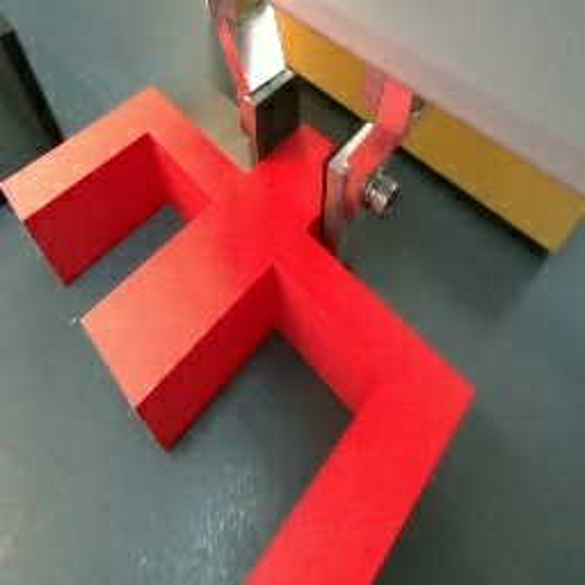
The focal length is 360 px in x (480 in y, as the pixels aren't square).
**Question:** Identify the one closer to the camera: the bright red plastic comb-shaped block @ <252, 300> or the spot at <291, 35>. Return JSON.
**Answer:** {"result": "bright red plastic comb-shaped block @ <252, 300>"}

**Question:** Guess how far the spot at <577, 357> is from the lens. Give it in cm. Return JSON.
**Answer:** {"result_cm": 13.5}

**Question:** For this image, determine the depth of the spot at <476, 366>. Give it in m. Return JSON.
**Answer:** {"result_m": 0.133}

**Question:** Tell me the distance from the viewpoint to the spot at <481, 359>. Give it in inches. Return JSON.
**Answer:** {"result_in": 5.3}

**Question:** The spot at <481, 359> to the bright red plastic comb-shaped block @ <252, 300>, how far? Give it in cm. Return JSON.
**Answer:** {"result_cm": 8.8}

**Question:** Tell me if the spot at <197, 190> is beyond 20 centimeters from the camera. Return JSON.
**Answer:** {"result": false}

